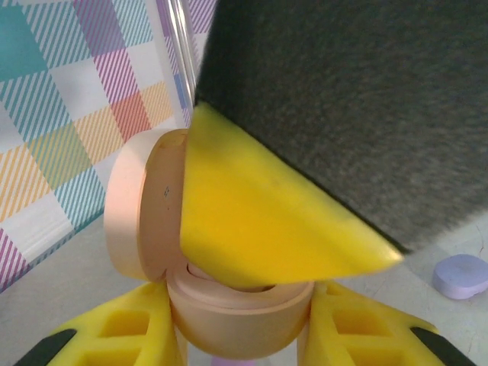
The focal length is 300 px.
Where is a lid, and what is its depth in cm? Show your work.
Pixel: (156, 169)
Opposite edges: (143, 279), (146, 131)
Span in pixels = sqrt((146 - 143)^2 + (279 - 131)^2) = 148 px
Physical span: about 3.6 cm
Distance = focal length * physical span / span in pixels = 300 * 3.6 / 148 = 7.3 cm
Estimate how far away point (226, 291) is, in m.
0.067
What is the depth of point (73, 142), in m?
0.524
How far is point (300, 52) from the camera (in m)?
0.034
